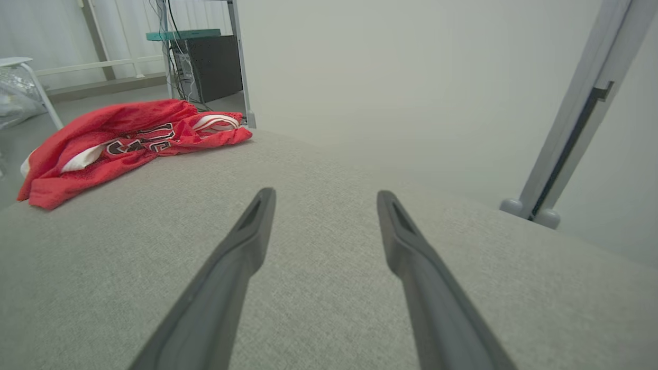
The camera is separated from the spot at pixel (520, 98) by 48 cm.
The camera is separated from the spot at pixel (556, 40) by 42 cm.
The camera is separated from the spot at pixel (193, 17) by 223 cm.
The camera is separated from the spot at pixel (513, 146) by 52 cm.
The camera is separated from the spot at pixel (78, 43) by 198 cm.
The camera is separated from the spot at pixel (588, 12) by 38 cm.
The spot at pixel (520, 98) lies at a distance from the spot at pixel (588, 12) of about 16 cm.
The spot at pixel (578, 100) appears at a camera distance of 43 cm.
